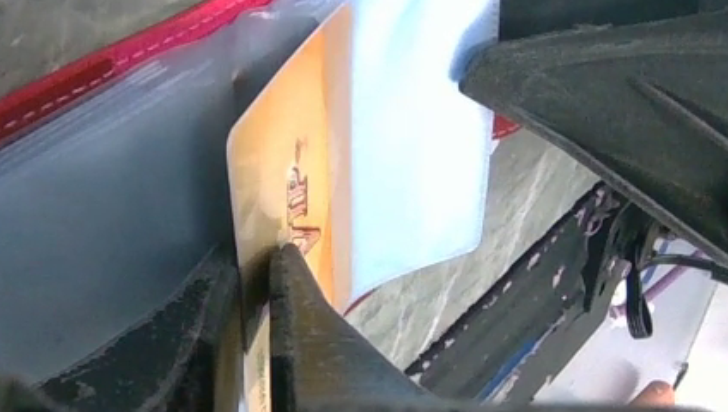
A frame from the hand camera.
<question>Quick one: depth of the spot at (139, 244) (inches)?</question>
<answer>5.0 inches.</answer>
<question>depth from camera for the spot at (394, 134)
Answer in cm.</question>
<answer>17.8 centimetres.</answer>
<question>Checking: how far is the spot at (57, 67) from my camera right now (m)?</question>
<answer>0.110 metres.</answer>
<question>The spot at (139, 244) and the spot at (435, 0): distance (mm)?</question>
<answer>85 millimetres.</answer>
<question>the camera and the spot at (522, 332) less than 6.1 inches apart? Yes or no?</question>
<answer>No.</answer>
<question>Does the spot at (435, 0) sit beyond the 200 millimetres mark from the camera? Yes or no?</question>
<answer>No.</answer>
